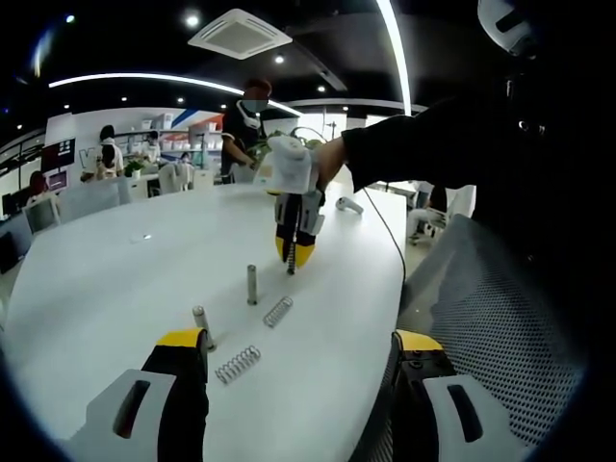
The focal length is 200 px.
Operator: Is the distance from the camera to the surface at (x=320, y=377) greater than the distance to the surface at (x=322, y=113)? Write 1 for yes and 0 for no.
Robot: 0
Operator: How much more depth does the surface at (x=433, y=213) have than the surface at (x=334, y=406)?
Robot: 251.8 centimetres
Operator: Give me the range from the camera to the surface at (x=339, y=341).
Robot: 22.1 centimetres
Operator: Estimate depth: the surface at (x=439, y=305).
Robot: 21.1 centimetres
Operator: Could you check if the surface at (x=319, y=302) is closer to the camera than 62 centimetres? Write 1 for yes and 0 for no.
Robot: 1
